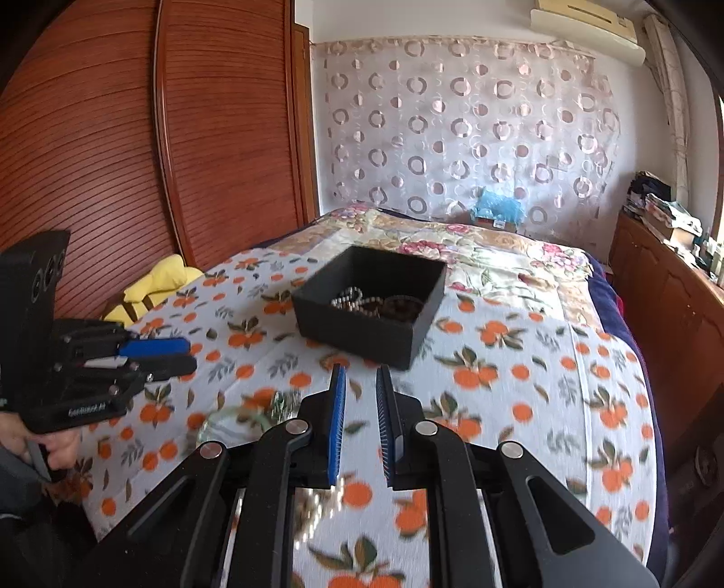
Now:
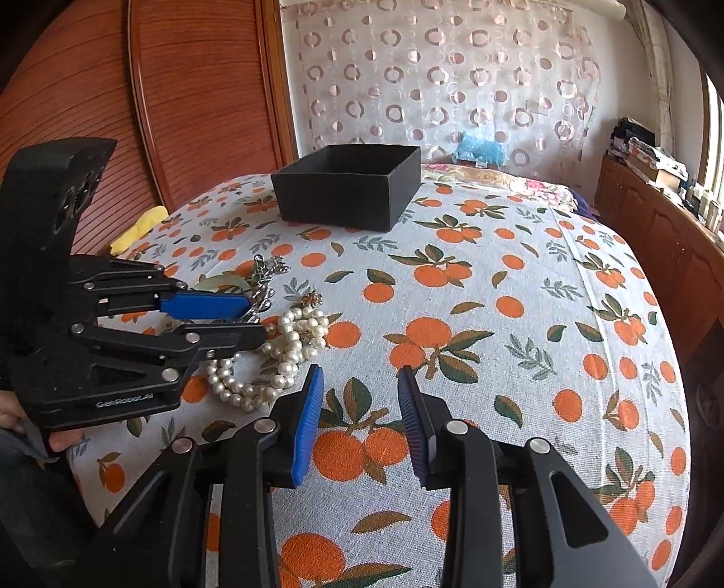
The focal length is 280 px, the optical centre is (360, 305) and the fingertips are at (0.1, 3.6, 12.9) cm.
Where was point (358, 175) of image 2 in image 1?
[381, 319]
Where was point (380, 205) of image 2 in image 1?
[402, 350]
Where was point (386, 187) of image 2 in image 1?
[410, 336]
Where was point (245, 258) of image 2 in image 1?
[263, 383]
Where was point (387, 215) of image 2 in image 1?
[408, 358]
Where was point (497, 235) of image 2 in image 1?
[512, 375]
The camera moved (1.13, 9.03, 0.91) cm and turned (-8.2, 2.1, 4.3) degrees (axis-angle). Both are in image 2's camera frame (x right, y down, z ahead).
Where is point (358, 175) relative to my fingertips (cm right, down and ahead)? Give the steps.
Match in image 1: (381, 319)
Lens distortion: too large to triangulate
Depth by eye ~ 22.2 cm
Right of the camera ~ -0.2 cm
Down from the camera ~ -11.2 cm
Offset = (right, down, depth) - fingertips = (-0.2, -11.2, 22.2) - (0.1, 3.6, 12.9) = (-0.3, -14.8, 9.3) cm
Between the fingers? no
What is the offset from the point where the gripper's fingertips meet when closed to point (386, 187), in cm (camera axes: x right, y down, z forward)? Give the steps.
Match in image 1: (410, 336)
Lens distortion: too large to triangulate
Depth by eye ~ 22.0 cm
Right of the camera ~ 2.2 cm
Down from the camera ~ -10.0 cm
Offset = (right, down, depth) - fingertips = (2.2, -10.0, 22.0) - (0.1, 3.6, 12.9) = (2.1, -13.6, 9.1) cm
Between the fingers? no
